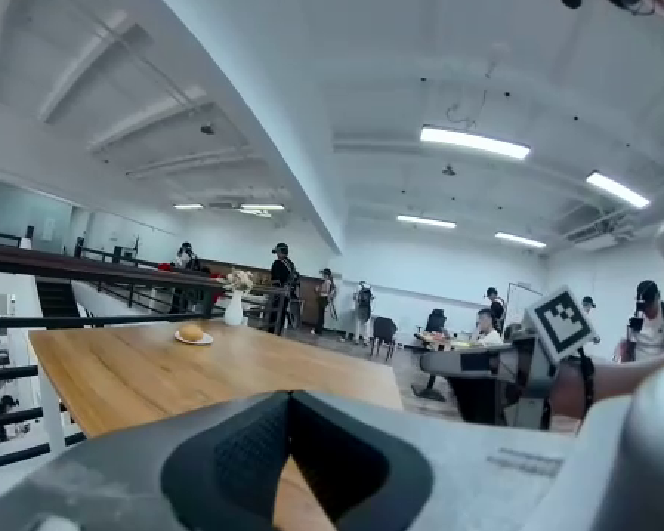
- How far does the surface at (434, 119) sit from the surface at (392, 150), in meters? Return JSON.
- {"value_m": 0.71}
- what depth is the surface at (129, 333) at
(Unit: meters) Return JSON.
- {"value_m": 0.54}
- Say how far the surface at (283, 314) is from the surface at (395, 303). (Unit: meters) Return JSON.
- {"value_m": 3.42}
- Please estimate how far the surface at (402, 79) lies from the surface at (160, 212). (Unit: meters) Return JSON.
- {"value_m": 6.42}
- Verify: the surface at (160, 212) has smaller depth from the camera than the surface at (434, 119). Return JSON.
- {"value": false}
